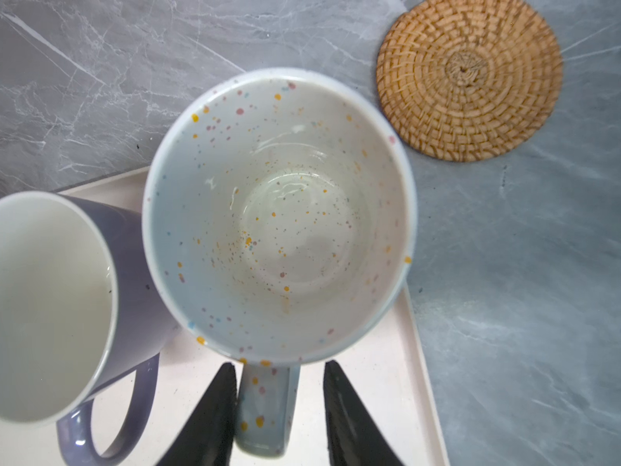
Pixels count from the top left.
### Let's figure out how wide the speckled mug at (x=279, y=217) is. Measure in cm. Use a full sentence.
The speckled mug at (x=279, y=217) is roughly 9 cm across.

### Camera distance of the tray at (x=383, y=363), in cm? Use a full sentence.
The distance from the camera to the tray at (x=383, y=363) is 16 cm.

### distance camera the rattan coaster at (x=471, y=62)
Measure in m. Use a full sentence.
Measured from the camera, the rattan coaster at (x=471, y=62) is 0.17 m away.

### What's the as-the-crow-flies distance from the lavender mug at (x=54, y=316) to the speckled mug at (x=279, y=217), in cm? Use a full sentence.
The Euclidean distance from the lavender mug at (x=54, y=316) to the speckled mug at (x=279, y=217) measures 14 cm.

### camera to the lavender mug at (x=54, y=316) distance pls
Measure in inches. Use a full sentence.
The distance from the camera to the lavender mug at (x=54, y=316) is 6 in.

